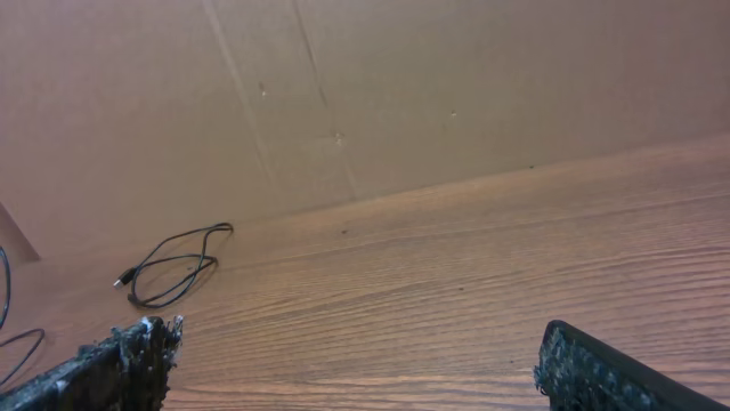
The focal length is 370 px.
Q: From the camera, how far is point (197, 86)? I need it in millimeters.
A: 629 millimeters.
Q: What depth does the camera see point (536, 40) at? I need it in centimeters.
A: 50.9 centimeters.
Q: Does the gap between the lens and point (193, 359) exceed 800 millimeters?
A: No.
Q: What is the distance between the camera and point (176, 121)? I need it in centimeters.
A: 66.6 centimeters.
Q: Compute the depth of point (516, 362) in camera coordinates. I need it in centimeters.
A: 28.8 centimeters.
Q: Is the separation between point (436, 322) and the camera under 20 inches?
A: Yes.
